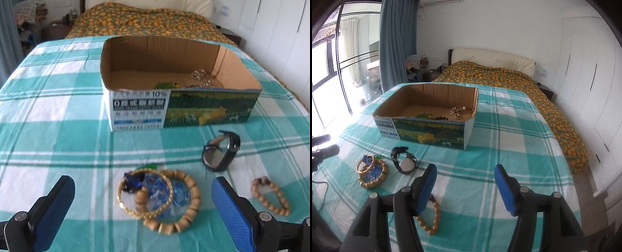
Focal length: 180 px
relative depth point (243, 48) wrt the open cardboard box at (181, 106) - 2.21 m
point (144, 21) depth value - 1.79 m
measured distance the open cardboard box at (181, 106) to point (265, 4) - 2.70 m
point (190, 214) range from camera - 0.20 m
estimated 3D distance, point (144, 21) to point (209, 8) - 1.04 m
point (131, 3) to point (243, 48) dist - 1.82 m
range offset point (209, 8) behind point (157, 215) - 1.88 m
